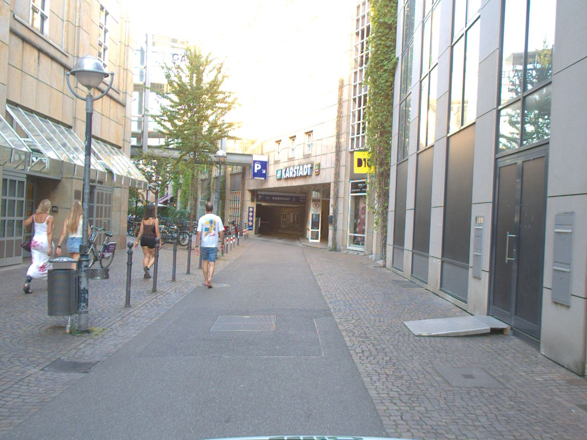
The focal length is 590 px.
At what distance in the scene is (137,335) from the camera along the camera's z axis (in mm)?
7915

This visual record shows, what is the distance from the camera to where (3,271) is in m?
13.8

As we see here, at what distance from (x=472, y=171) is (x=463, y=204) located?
68 cm

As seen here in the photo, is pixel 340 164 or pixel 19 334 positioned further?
pixel 340 164

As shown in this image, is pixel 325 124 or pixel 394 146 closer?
pixel 394 146

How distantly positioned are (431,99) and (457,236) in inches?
167

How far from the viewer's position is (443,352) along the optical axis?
7012 mm

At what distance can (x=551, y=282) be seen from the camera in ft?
22.6

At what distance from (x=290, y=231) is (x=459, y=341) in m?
40.7

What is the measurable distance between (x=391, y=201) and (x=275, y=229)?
3310 centimetres

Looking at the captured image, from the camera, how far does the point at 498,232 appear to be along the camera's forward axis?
29.4 ft

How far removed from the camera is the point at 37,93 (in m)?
15.4

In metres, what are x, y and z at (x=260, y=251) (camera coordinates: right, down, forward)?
(-1.49, 1.37, 26.79)

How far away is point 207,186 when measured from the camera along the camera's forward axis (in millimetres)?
52836

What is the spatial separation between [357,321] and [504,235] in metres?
2.45

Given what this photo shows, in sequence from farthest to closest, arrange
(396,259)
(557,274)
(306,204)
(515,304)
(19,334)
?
(306,204) > (396,259) > (515,304) > (19,334) > (557,274)

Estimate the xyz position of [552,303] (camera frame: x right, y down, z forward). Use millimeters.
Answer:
(2967, 910, 6837)

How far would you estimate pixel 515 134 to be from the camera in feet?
29.2

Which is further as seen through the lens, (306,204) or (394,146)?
(306,204)

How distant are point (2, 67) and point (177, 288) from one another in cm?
629

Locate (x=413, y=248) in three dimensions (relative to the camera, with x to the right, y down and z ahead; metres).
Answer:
(3.04, 0.69, 15.07)

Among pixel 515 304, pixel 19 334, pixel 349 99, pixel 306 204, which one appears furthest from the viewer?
pixel 306 204

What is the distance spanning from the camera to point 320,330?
814 cm
